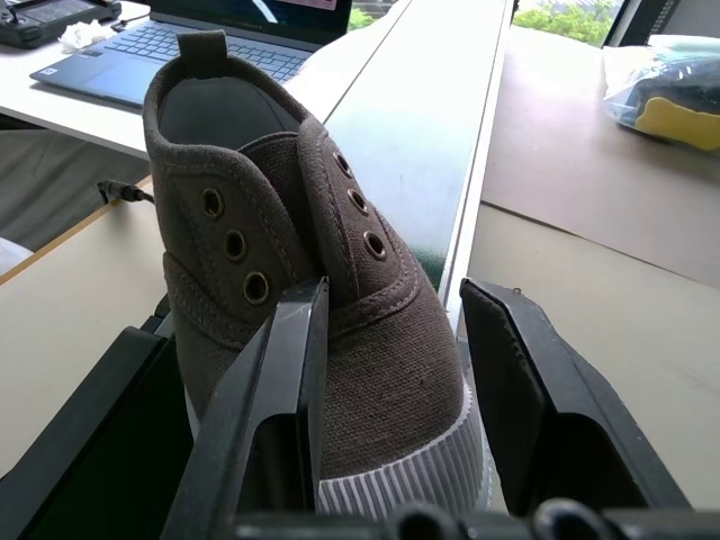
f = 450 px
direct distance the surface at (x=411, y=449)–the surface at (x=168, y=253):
8.0 cm
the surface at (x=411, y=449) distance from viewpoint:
9.1 cm
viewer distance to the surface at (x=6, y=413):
17.5 cm
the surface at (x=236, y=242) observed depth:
10.7 cm
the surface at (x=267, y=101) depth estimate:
14.2 cm
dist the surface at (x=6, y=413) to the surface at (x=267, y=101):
16.3 cm
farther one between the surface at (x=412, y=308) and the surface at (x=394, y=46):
the surface at (x=394, y=46)
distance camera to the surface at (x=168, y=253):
11.8 cm
